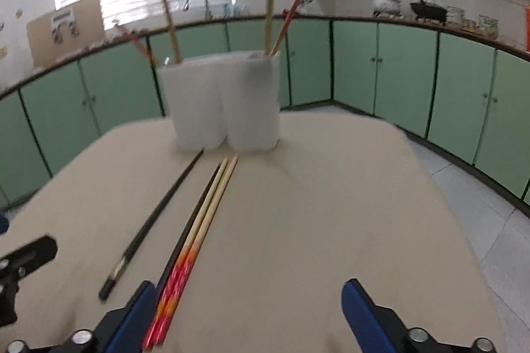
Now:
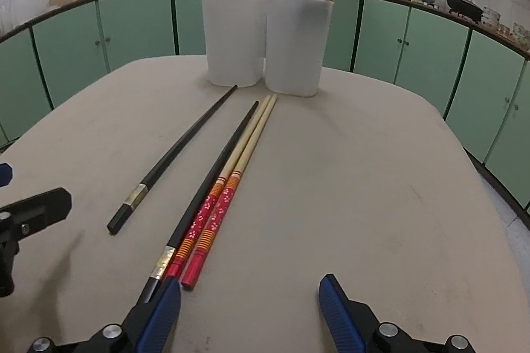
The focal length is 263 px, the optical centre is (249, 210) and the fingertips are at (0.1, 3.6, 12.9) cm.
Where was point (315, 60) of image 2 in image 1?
[269, 115]
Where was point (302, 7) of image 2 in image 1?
[248, 69]
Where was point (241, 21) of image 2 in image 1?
[198, 90]
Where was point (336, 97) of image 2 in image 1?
[297, 145]
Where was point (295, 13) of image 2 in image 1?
[243, 76]
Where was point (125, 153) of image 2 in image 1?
[109, 229]
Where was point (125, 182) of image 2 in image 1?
[110, 256]
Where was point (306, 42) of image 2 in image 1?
[257, 100]
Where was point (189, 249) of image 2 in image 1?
[160, 313]
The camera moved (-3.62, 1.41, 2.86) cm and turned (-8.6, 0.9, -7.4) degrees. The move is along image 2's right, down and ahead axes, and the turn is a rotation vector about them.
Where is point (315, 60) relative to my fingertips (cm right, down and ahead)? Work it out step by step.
Match in image 1: (269, 115)
Lens distortion: too large to triangulate
Depth by eye: about 24.8 cm
Right of the camera: about 7.3 cm
Down from the camera: about -16.5 cm
From the fingertips = (right, down, depth) - fingertips = (7.3, -16.5, 24.8) - (0.1, 3.6, 12.9) = (7.2, -20.1, 11.9) cm
Would closing now pinch that exact spot? no
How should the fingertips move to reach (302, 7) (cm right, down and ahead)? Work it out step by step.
Match in image 1: (248, 69)
Lens distortion: too large to triangulate
Depth by eye: about 19.9 cm
Right of the camera: about 5.3 cm
Down from the camera: about -20.3 cm
From the fingertips = (right, down, depth) - fingertips = (5.3, -20.3, 19.9) - (0.1, 3.6, 12.9) = (5.2, -23.9, 7.0) cm
Would closing now pinch that exact spot? no
